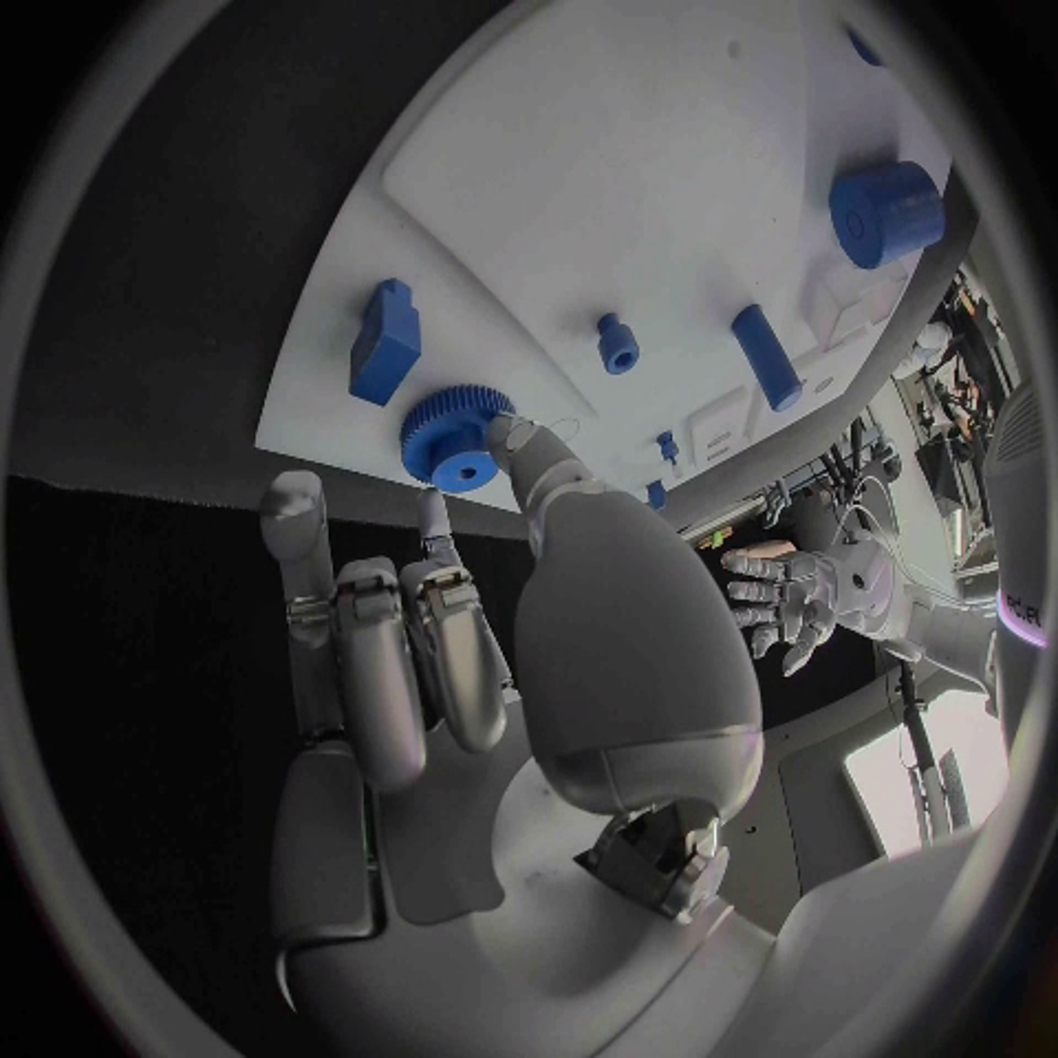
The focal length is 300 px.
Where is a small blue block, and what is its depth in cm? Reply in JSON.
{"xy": [382, 340], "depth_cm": 6.5}
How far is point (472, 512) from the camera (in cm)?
25.2
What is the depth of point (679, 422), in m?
0.203
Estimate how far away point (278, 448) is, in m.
0.113
